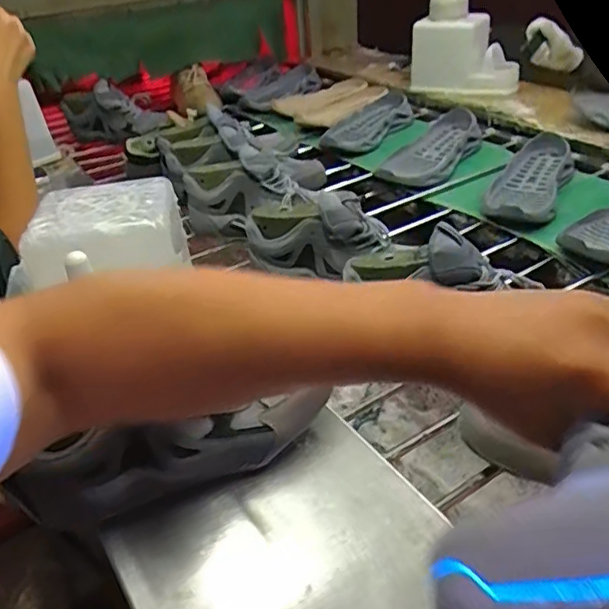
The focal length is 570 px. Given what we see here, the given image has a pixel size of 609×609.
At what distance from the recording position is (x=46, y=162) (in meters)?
1.194

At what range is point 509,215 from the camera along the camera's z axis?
891mm

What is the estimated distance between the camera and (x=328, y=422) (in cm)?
55.9

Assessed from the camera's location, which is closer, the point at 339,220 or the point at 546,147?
the point at 339,220

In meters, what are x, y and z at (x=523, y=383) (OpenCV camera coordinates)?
(0.110, 0.039, 0.286)

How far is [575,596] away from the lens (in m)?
0.191

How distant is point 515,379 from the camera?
0.287m

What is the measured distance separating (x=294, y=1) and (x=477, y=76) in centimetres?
73.3

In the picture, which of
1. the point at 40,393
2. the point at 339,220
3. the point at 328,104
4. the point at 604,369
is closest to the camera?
the point at 604,369

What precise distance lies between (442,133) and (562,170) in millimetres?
265

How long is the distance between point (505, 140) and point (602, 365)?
1.092m

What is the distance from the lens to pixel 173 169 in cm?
107.5

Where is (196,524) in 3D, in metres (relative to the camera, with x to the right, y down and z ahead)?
(-0.091, 0.186, 0.485)

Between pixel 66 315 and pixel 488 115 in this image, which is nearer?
pixel 66 315

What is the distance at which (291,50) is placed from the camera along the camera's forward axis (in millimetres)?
1849

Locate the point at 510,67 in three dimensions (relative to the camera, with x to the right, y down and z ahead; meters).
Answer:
(0.491, -0.565, 1.362)

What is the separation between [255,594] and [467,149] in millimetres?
969

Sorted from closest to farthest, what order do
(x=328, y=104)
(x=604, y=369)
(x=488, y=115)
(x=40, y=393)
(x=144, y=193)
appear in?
1. (x=604, y=369)
2. (x=40, y=393)
3. (x=144, y=193)
4. (x=488, y=115)
5. (x=328, y=104)

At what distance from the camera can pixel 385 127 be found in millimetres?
1307

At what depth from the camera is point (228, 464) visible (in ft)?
1.685

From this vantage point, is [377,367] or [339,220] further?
[339,220]

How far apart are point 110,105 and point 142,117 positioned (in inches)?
4.18

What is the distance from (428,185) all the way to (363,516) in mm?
751
